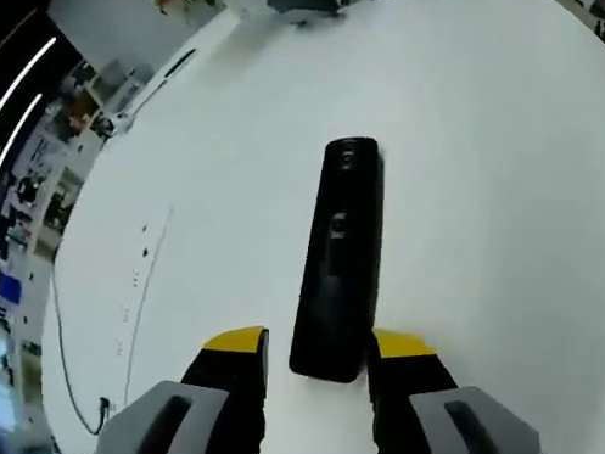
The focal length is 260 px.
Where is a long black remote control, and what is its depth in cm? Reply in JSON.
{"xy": [336, 310], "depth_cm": 12.5}
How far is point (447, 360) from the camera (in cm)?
10.5
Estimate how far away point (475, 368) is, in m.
0.096
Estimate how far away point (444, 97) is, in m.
0.188
